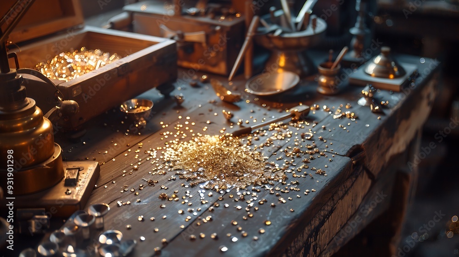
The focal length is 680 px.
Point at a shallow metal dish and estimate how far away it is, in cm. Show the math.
Location: (271, 83)
Edges: (245, 87), (299, 78)
Size in the image = √((299 - 245)² + (87 - 78)²) = 55 px
Real size ≈ 10.1 cm
Distance = focal length · real size / size in the image = 680 · 10.1 / 55 = 124.9 cm
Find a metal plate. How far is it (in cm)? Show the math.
Location: (381, 81)
Edges: (349, 80), (412, 75)
Size in the image = √((412 - 349)² + (80 - 75)²) = 63 px
Real size ≈ 11.9 cm
Distance = focal length · real size / size in the image = 680 · 11.9 / 63 = 128.4 cm
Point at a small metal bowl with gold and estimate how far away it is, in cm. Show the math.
Location: (137, 110)
Edges: (121, 104), (150, 116)
Size in the image = √((150 - 121)² + (116 - 104)²) = 31 px
Real size ≈ 5.4 cm
Distance = focal length · real size / size in the image = 680 · 5.4 / 31 = 118.5 cm
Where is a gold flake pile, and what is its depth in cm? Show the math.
Location: (75, 64)
Edges: (36, 69), (117, 55)
Size in the image = √((117 - 36)² + (69 - 55)²) = 82 px
Real size ≈ 14.1 cm
Distance = focal length · real size / size in the image = 680 · 14.1 / 82 = 116.9 cm
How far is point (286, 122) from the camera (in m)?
1.136
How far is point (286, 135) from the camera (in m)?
1.092
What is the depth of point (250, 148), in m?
1.058
